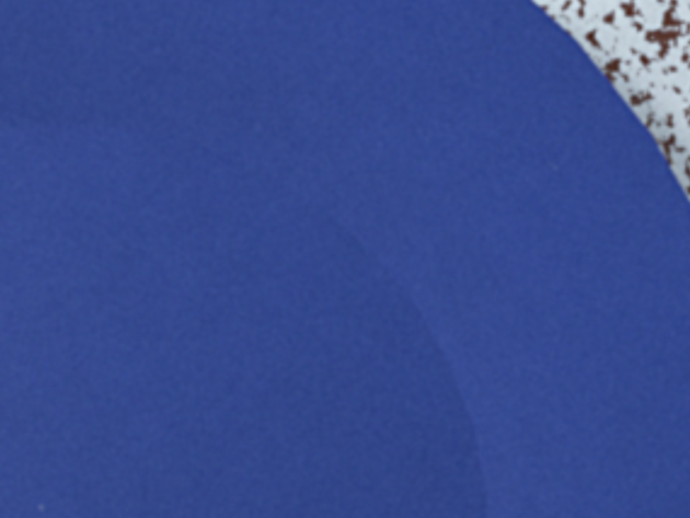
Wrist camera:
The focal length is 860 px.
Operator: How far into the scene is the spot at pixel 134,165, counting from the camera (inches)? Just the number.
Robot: 5.8
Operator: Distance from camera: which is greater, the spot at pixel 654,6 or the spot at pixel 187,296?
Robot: spot at pixel 654,6
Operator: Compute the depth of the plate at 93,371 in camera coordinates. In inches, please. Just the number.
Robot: 5.4
